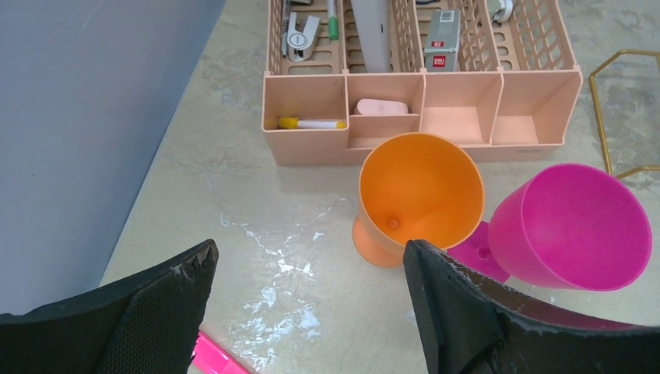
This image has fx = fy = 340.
Question: Which direction and how far sideways to align the fingertips with the orange cup at <420, 177>, in cm? Tell me briefly.
Answer: 7.9cm to the right to line up with the orange cup at <420, 177>.

Question: How far are the fingers' ends from the pink cup at <571, 241>, in cm? Tell me briefly.
Answer: The fingertips are 22.4cm from the pink cup at <571, 241>.

Question: How far forward until the jaws are level with the orange cup at <420, 177>, in cm? Tell me briefly.
Answer: About 11.3cm.

